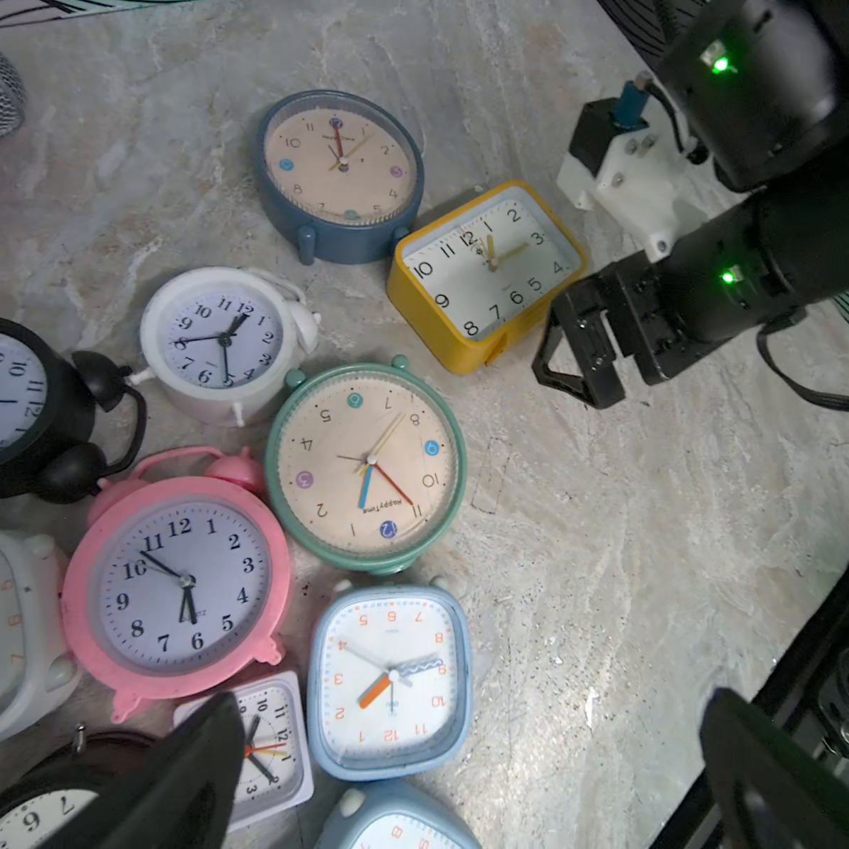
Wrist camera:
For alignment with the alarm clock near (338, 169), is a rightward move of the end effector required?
no
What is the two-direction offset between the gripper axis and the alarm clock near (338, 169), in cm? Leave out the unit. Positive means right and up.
(-10.3, 9.3)
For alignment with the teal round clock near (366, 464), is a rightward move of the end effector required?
no
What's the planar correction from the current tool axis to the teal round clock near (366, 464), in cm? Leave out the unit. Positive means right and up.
(-6.8, -6.5)
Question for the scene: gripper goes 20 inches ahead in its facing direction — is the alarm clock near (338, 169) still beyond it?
no
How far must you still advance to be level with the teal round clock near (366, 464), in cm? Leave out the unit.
19.9
